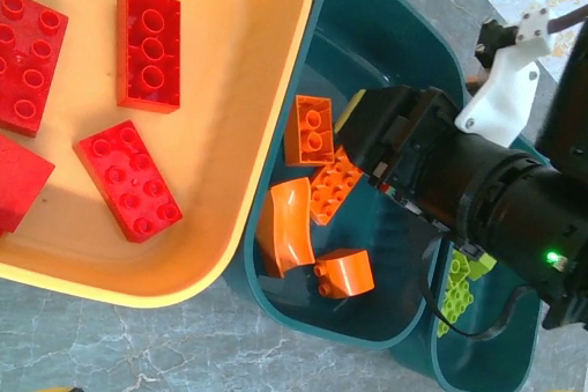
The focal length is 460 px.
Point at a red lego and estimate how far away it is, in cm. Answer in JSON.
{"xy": [24, 32], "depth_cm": 22.4}
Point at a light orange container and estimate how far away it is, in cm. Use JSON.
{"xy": [245, 10], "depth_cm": 30.9}
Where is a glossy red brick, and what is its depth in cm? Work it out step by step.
Location: (148, 24)
Edge pixels: (117, 49), (179, 49)
Apparent size = 179 - 117 = 62 px
Real size ≈ 3.5 cm
Distance = focal length * real size / apparent size = 460 * 3.5 / 62 = 26.0 cm
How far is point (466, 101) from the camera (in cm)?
37.3
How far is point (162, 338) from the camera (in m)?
0.291
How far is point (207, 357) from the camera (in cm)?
31.0
